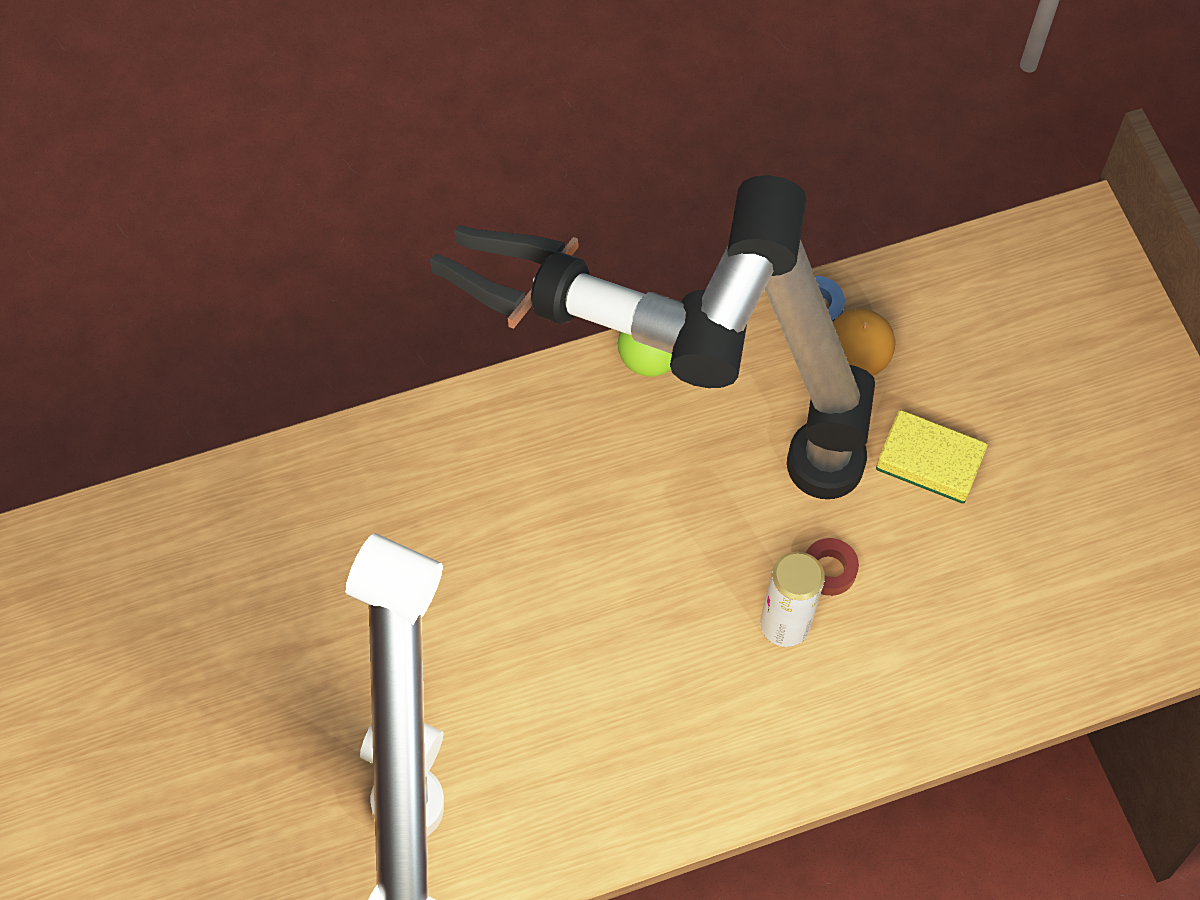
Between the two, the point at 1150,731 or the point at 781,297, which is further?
the point at 1150,731

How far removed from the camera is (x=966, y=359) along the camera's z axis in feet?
9.162

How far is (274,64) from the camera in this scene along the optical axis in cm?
397.8

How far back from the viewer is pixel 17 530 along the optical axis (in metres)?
2.657

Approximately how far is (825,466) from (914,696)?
26.1cm

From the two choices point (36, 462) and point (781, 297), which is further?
point (36, 462)

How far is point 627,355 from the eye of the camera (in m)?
2.727

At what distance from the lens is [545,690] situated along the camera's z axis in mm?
2600

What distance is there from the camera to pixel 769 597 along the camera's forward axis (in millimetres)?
2557

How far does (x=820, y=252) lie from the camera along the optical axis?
12.675 feet

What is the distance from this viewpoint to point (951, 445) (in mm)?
2713

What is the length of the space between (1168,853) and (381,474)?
4.262 feet

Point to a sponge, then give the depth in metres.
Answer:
(931, 456), 2.706 metres

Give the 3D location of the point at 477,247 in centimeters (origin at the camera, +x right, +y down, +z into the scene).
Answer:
(-12.0, -19.8, 245.7)

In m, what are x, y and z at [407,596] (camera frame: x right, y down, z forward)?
(-0.154, 0.117, 2.014)

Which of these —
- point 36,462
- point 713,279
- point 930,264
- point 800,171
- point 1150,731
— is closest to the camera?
point 713,279

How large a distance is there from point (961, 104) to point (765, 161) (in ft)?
1.102

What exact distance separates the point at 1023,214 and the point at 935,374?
0.239 metres
